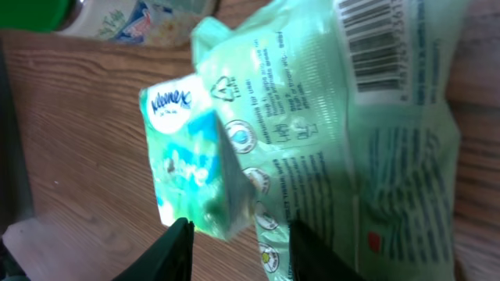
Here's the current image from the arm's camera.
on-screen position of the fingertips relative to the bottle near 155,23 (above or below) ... below
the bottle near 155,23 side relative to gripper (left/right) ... left
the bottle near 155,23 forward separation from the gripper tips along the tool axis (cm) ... 4.5
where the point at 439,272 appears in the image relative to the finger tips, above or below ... below
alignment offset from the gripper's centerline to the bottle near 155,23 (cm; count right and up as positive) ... -3.9, 7.2
